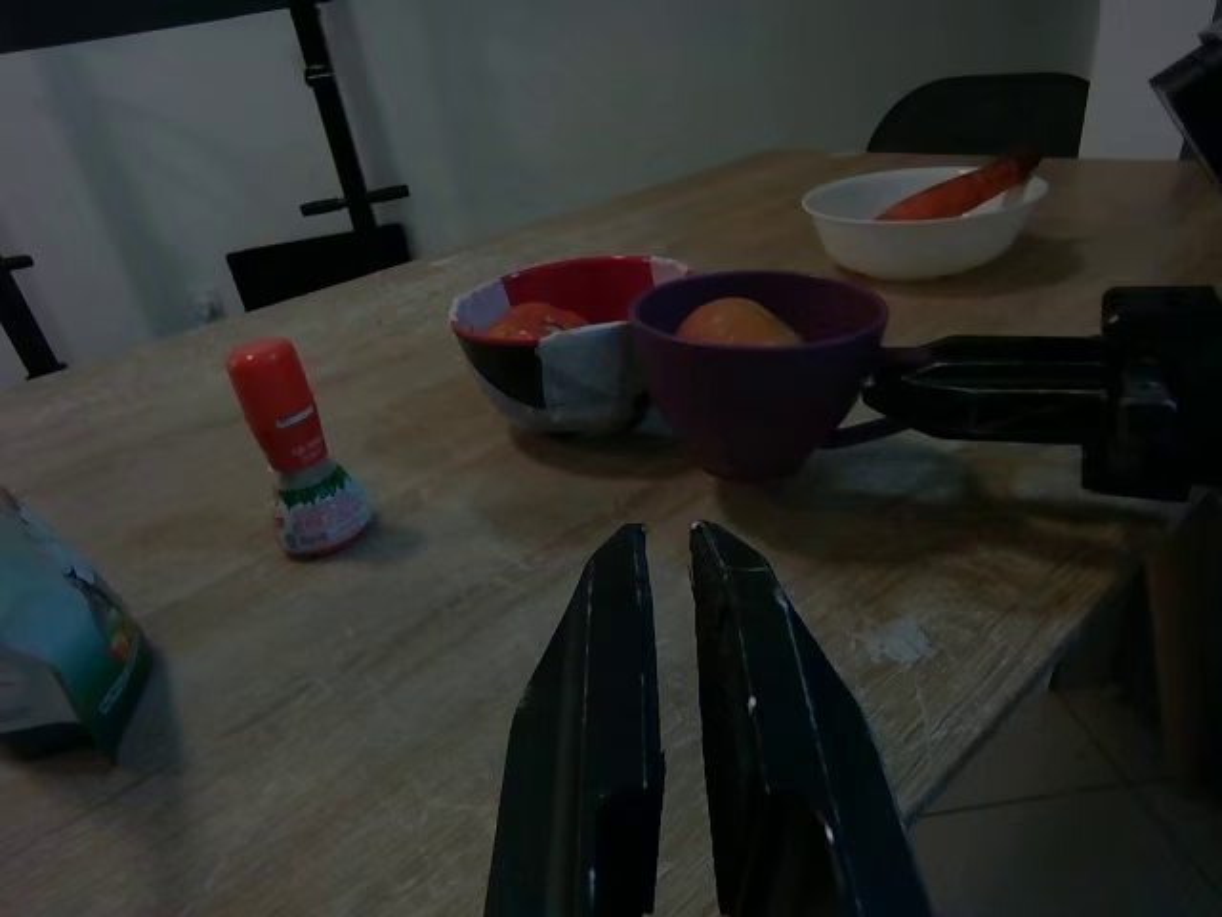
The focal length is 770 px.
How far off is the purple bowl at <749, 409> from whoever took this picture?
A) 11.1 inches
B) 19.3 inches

A)

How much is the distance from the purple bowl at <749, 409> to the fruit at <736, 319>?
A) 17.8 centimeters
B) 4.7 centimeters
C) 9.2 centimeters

B)

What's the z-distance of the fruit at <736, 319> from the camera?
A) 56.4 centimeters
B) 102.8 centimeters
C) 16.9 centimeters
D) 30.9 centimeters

D)

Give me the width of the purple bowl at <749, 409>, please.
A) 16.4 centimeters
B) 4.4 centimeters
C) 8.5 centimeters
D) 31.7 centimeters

C)

